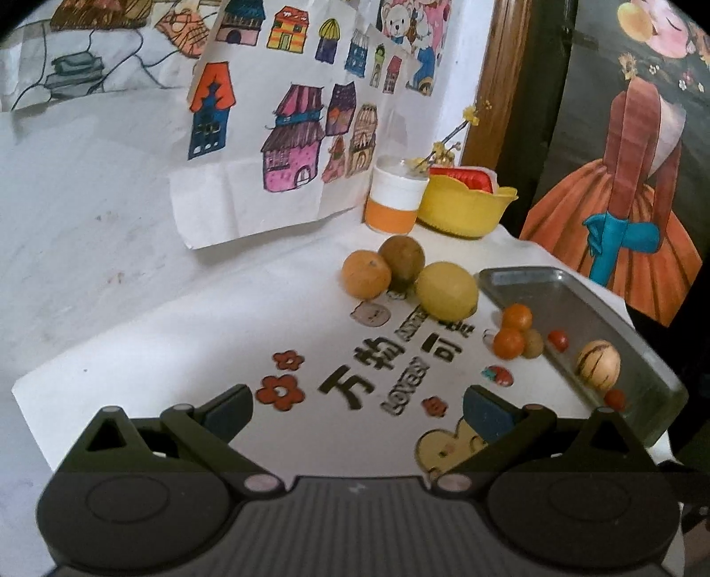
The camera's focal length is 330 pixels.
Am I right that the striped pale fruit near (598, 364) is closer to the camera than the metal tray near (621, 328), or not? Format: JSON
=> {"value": true}
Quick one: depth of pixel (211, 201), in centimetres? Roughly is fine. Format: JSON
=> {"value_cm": 24}
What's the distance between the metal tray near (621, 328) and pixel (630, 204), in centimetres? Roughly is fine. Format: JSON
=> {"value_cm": 55}
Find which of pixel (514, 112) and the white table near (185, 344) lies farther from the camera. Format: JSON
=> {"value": "pixel (514, 112)"}
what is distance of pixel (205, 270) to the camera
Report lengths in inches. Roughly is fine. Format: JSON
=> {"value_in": 11}
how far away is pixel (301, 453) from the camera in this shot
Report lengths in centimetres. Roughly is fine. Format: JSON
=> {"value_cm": 17}
